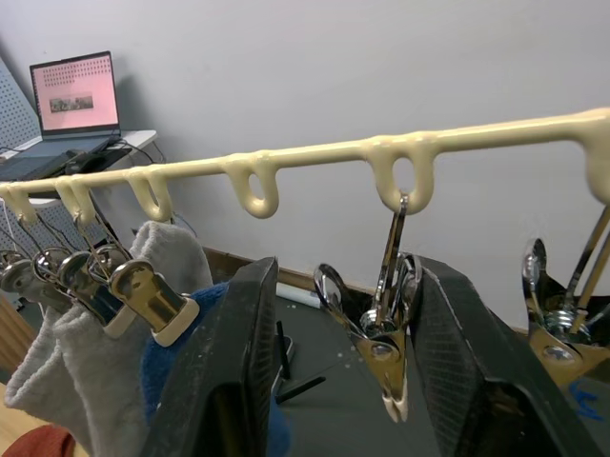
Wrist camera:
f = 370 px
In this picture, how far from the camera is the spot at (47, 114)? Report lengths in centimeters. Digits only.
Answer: 115.9
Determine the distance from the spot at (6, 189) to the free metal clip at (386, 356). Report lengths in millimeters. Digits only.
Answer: 141
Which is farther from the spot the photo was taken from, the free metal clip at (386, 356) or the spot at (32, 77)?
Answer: spot at (32, 77)
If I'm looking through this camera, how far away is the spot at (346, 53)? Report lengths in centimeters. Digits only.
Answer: 75.8
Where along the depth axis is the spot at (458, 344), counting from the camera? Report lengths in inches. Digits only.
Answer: 2.6
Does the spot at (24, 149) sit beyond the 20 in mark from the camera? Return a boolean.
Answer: True
